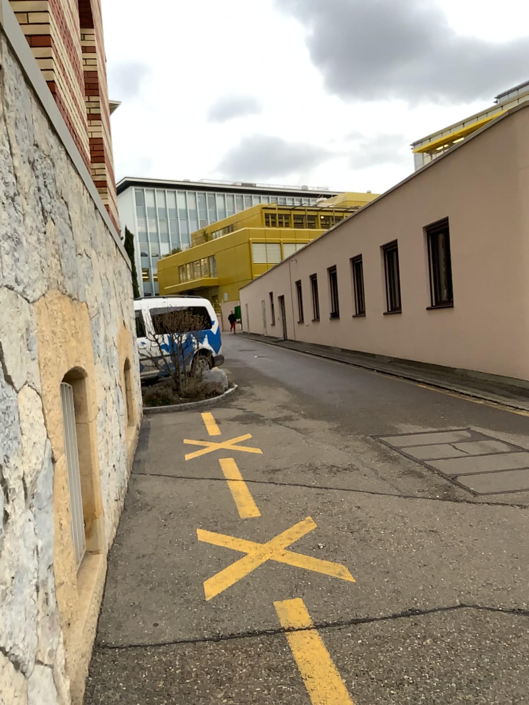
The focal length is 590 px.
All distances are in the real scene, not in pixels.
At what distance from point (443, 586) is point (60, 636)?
1911mm

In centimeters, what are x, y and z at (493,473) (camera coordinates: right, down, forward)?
(190, 107, 486)

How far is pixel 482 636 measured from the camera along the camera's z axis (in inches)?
101

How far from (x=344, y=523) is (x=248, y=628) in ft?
4.59

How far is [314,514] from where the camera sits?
4.13m

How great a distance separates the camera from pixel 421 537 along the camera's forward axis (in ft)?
11.9

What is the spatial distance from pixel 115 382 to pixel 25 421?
333 cm

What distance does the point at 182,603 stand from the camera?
2930 millimetres

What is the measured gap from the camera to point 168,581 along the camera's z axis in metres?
3.16

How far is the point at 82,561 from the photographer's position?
2.98 m

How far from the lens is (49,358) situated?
89.1 inches

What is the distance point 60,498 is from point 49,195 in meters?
1.23

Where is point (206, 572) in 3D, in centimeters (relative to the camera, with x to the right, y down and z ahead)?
(-31, 125, 323)

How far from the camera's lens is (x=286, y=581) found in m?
3.13

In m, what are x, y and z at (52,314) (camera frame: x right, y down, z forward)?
(-0.86, -0.13, 2.41)

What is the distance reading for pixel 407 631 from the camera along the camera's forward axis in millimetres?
2611
